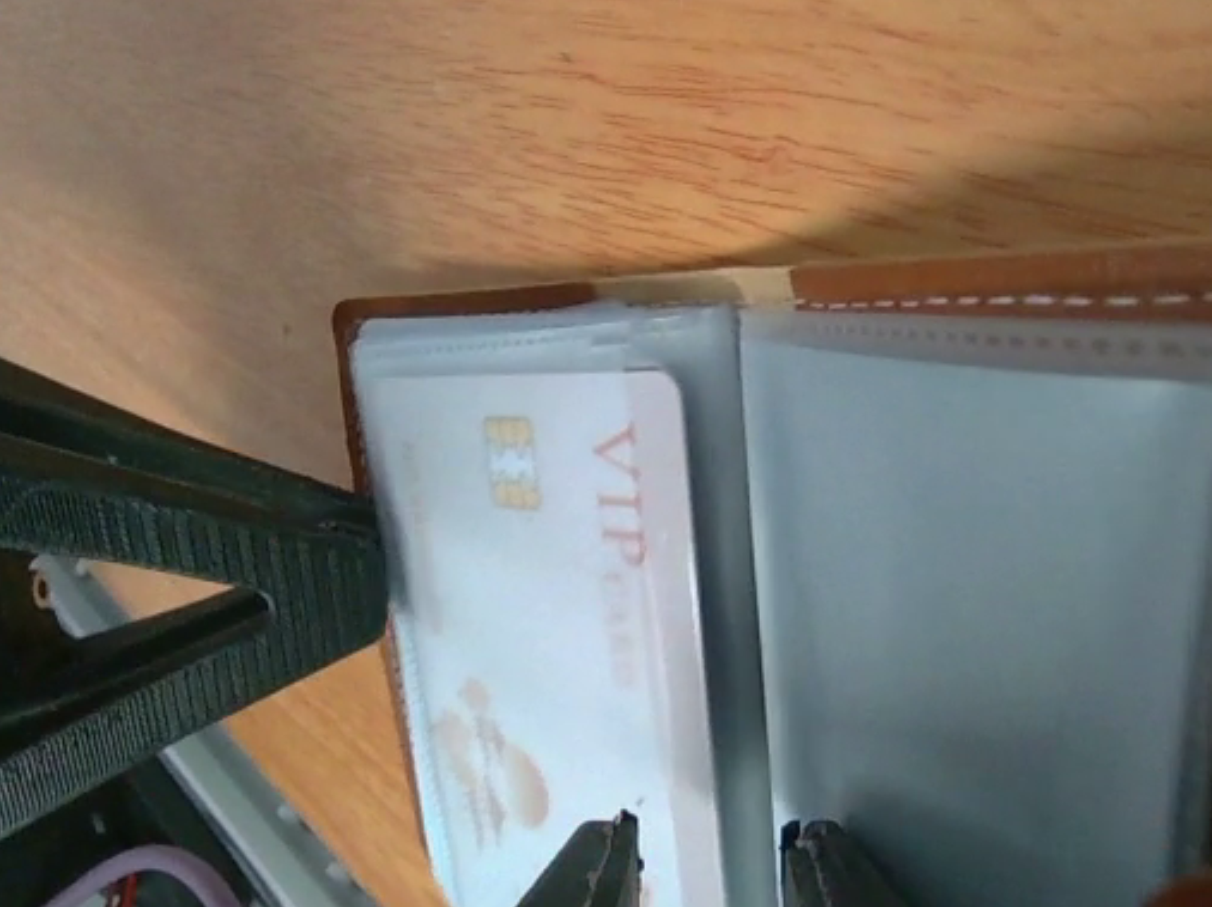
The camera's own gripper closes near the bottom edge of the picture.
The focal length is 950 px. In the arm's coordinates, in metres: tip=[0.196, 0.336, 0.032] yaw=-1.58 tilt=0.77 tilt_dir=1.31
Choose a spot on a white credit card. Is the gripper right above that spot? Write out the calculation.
White credit card: pixel (532, 494)
Where the gripper would land: (770, 831)
Error right in the image ≈ -0.031 m
Error up in the image ≈ 0.033 m
Image right, in the arm's axes = (cos(yaw), sin(yaw)) = (cos(-1.58), sin(-1.58)) = (-0.009, -1.000)
Image up, in the arm's axes = (-sin(yaw), cos(yaw)) = (1.000, -0.009)
Move = error right × image right + error up × image up = -0.031 × (-0.009, -1.000) + 0.033 × (1.000, -0.009) = (0.033, 0.031) m
Target = tip + move = (0.196, 0.336) + (0.033, 0.031) = (0.229, 0.367) m
Length of the move = √(0.033² + 0.031²) = 0.045 m
Lined up (within 0.02 m)? 0.045 ≥ 0.02, so no
